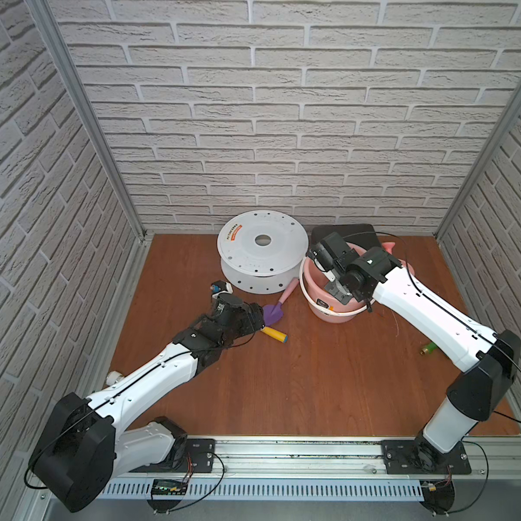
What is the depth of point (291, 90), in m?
0.855
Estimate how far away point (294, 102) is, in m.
0.880
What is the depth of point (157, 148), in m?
0.992
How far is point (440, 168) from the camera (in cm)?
104.6
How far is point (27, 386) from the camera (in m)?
0.706
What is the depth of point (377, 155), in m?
1.007
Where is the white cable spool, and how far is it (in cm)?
(260, 252), 104.6 cm
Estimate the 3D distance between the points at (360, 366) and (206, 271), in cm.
59.1
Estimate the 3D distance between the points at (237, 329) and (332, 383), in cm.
33.8
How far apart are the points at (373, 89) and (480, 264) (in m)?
0.650
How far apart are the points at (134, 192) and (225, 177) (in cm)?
33.8
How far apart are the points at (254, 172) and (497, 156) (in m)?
0.753
